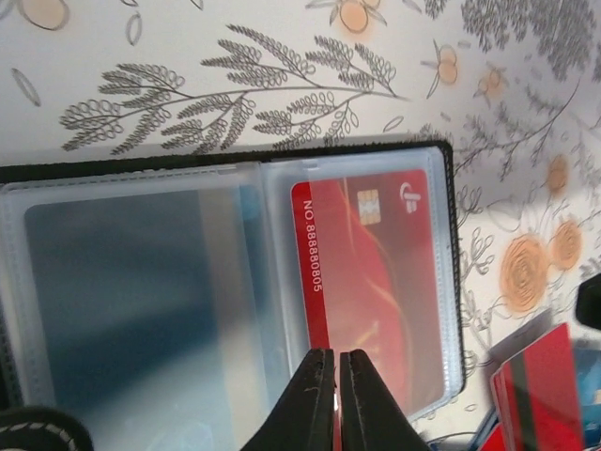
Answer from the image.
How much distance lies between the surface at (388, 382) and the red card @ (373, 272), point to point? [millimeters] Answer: distance from the surface at (388, 382) to the red card @ (373, 272) is roughly 39 mm
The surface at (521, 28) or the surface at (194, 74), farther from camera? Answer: From the camera's viewpoint, the farther of the surface at (521, 28) and the surface at (194, 74) is the surface at (521, 28).
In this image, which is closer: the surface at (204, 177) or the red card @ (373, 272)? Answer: Of the two, the surface at (204, 177) and the red card @ (373, 272), the one nearest the camera is the surface at (204, 177).
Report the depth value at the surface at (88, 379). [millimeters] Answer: The camera sees the surface at (88, 379) at a depth of 96 mm.
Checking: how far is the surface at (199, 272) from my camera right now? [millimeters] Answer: The estimated depth of the surface at (199, 272) from the camera is 107 mm.
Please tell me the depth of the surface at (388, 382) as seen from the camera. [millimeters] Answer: The camera sees the surface at (388, 382) at a depth of 135 mm.
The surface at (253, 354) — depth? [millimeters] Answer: The depth of the surface at (253, 354) is 114 mm.
